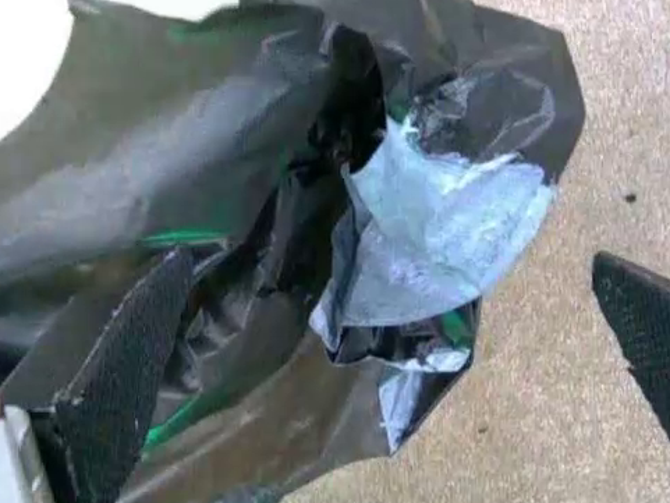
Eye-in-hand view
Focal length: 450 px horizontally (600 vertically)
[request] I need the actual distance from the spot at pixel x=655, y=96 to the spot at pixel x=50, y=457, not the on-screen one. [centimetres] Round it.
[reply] Looks like 43 cm.
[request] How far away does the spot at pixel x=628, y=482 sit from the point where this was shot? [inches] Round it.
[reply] Maybe 13 in.
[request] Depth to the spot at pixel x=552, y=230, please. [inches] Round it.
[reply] 15 in.
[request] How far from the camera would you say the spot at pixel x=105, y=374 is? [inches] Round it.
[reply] Around 3 in.
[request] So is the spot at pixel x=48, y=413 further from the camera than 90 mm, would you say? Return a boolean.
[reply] false
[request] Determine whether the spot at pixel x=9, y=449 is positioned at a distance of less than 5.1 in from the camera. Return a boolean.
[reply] true
